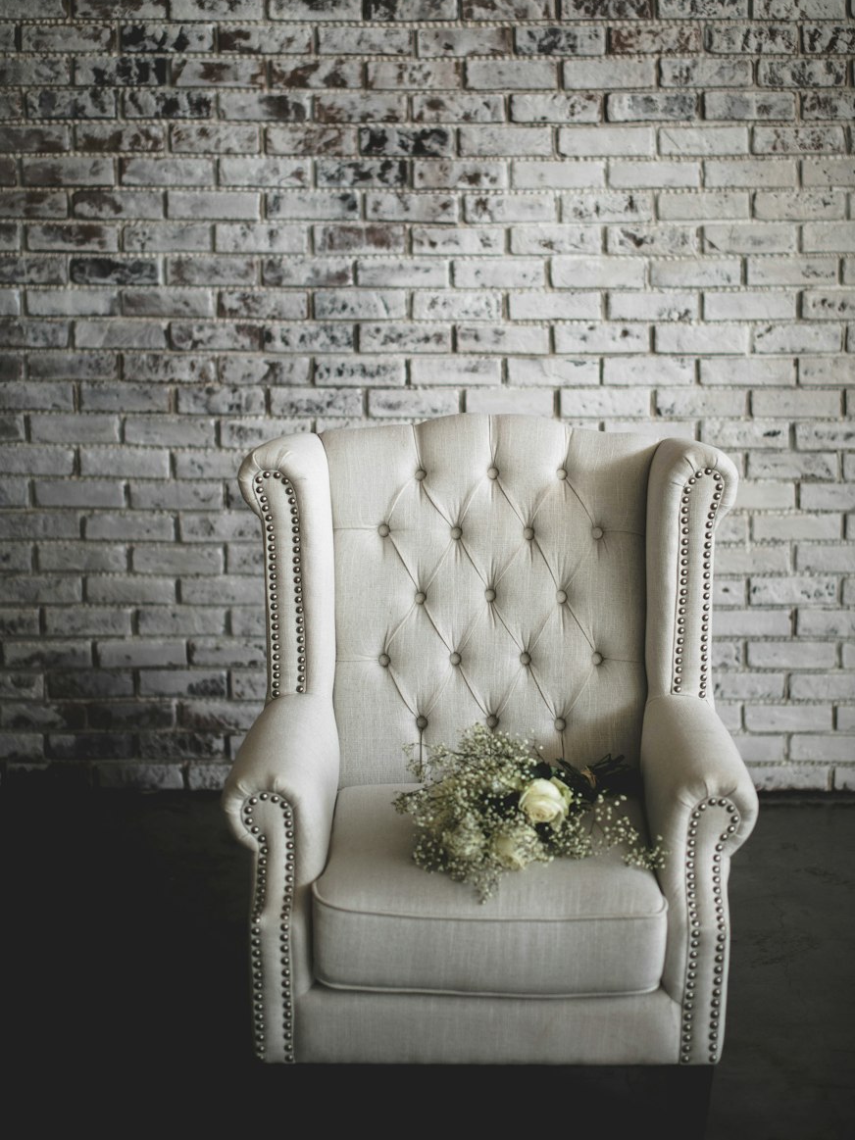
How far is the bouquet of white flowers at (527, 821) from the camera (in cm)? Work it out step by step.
Endpoints: (412, 850), (661, 848)
Real span ≈ 36.0 cm
Apparent span = √((661 - 412)² + (850 - 848)²) = 249 px
Focal length ≈ 1100 px
Depth = focal length × real span / apparent span = 1100 × 36.0 / 249 = 159.0 cm
